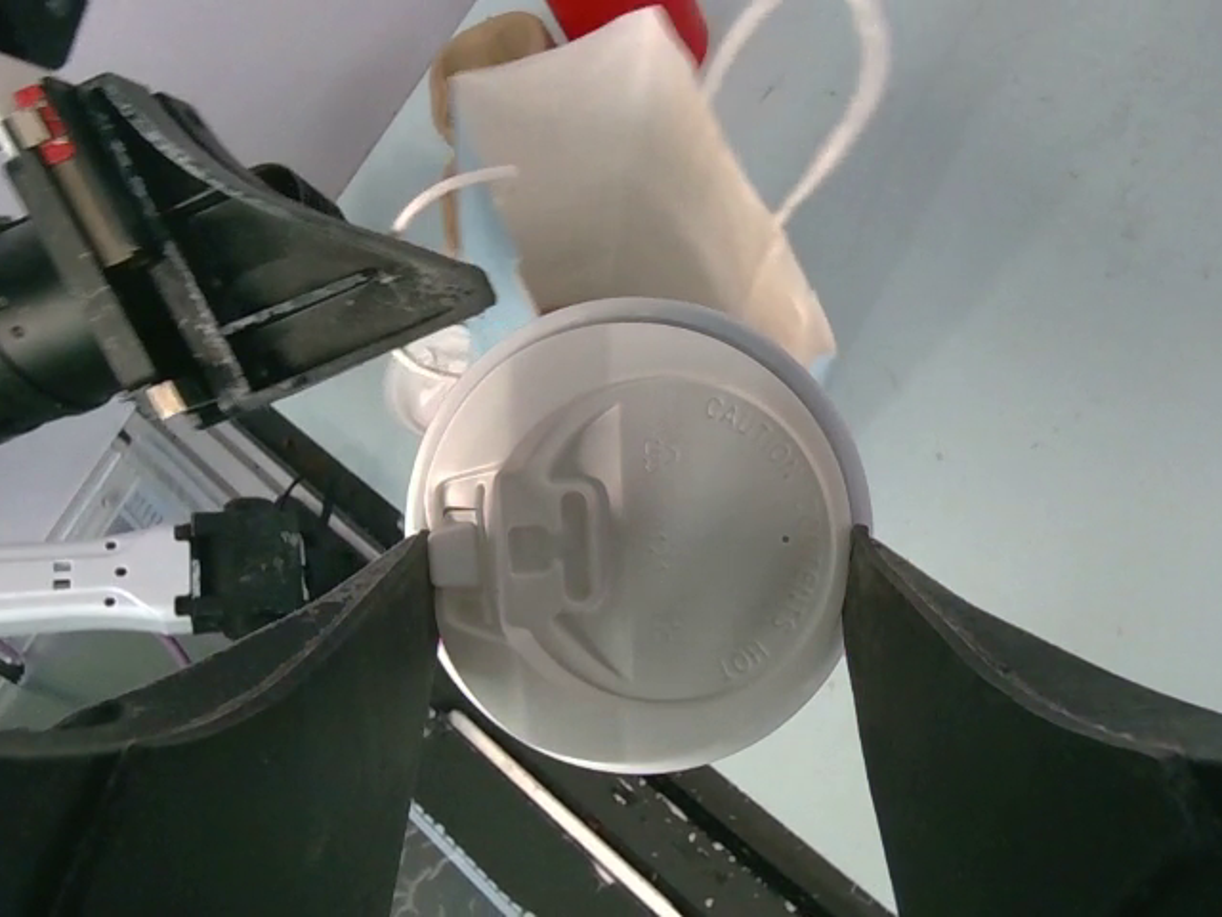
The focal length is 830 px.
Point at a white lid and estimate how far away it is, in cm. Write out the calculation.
Position in the image: (642, 501)
Opposite edges: (587, 304), (700, 762)
Apparent span = √((700 − 587)² + (762 − 304)²) = 472 px
Real span ≈ 8.4 cm
Distance from the camera = focal length × real span / apparent span = 830 × 8.4 / 472 = 14.8 cm
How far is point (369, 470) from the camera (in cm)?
67.4
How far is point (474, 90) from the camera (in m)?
0.282
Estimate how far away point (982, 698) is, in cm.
8.6
